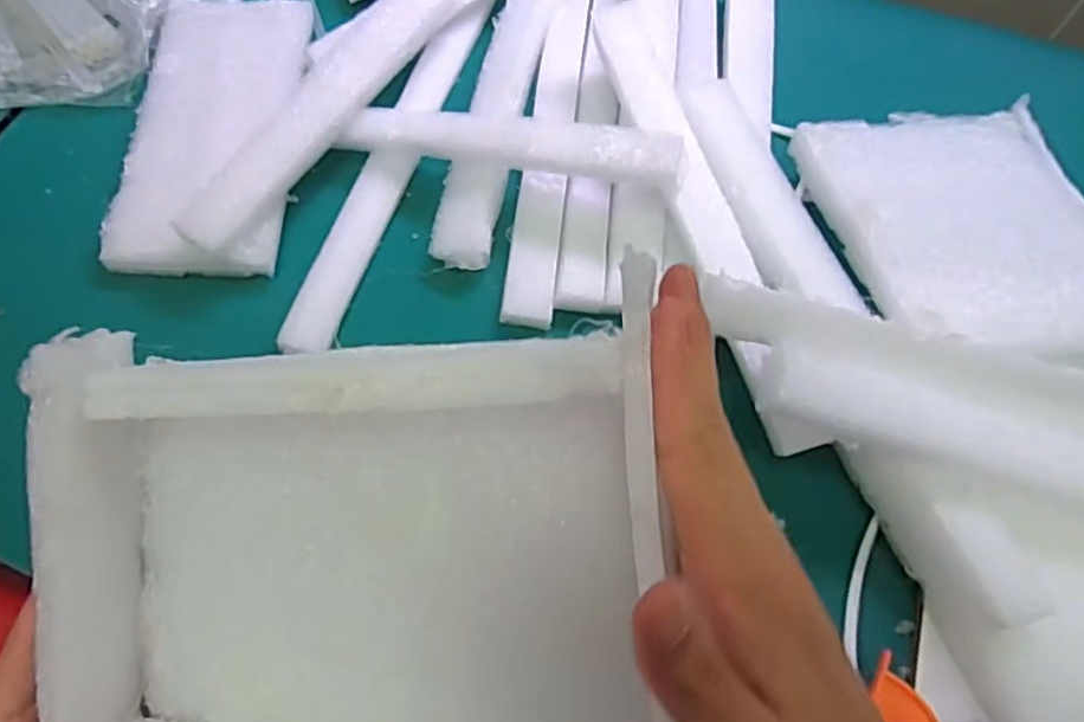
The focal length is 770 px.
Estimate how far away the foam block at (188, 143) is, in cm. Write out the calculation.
Edge pixels: (223, 0), (181, 276)
Real span: about 18.4 cm
Span in the image = sqrt((223 - 181)^2 + (276 - 0)^2) = 279 px
Depth = focal length * real span / span in the image = 770 * 18.4 / 279 = 50.8 cm
